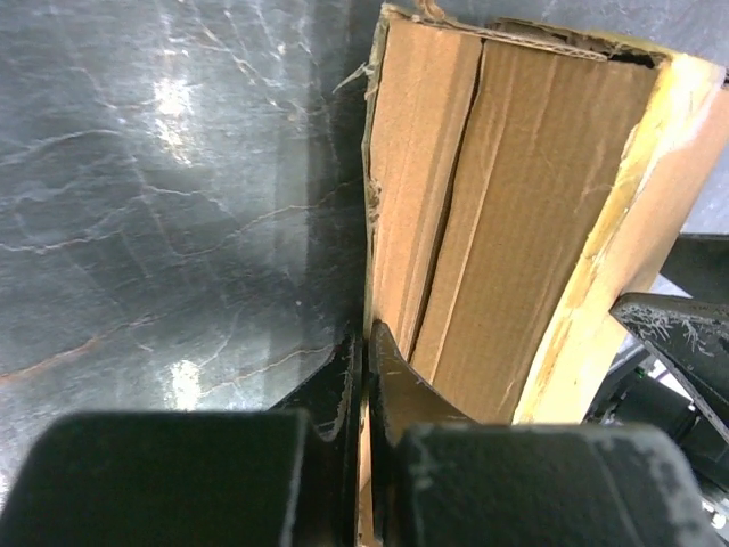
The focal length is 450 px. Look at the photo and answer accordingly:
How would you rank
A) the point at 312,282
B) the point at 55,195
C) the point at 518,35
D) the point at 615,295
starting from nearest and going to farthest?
the point at 55,195 < the point at 518,35 < the point at 312,282 < the point at 615,295

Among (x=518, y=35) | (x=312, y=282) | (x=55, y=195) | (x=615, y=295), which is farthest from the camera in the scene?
(x=615, y=295)

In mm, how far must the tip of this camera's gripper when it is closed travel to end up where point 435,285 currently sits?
29

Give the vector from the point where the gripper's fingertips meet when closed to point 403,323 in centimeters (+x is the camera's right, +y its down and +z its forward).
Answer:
(1.4, -0.2, 0.8)

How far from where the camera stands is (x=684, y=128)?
0.125 meters

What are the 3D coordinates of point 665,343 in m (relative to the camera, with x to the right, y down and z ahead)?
(0.113, 0.026, 0.169)

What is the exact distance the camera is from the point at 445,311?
15.3cm

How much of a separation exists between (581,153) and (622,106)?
0.044 feet

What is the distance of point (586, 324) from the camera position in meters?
0.154

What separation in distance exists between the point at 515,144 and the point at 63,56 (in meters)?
0.103

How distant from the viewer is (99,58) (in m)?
0.077

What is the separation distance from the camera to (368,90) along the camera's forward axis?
11.3 cm

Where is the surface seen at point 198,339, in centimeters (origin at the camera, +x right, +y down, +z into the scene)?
(-4.6, 1.7, 11.7)

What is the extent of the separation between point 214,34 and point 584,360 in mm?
169

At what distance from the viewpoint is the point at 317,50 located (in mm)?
101

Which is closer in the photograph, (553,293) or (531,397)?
(553,293)

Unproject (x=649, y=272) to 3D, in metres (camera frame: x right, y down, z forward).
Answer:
(0.116, -0.001, 0.184)

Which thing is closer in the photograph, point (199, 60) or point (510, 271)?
point (199, 60)

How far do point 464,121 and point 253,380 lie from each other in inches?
3.96

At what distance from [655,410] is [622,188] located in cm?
44.1

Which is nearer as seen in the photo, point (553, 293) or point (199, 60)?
point (199, 60)

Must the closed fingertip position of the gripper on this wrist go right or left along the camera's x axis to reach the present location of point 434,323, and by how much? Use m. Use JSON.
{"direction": "right", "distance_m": 0.025}

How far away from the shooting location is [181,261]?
4.10 inches

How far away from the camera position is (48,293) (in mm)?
89

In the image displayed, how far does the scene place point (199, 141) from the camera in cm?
9.4

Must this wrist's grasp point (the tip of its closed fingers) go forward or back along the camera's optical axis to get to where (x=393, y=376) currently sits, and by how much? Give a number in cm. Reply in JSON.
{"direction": "back", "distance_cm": 5.4}

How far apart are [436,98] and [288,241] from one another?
57 mm
